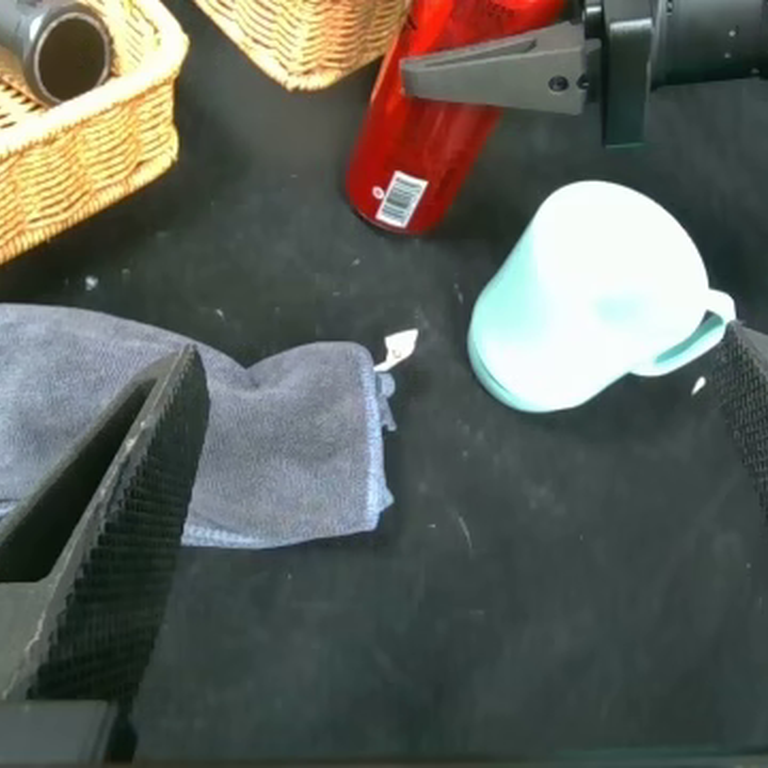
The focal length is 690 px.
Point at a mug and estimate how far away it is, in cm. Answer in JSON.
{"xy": [592, 299], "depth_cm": 27.6}
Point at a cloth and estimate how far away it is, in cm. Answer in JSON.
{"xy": [282, 451], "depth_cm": 25.3}
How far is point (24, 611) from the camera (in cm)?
6.8
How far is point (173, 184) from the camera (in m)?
0.33
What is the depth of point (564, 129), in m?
0.44
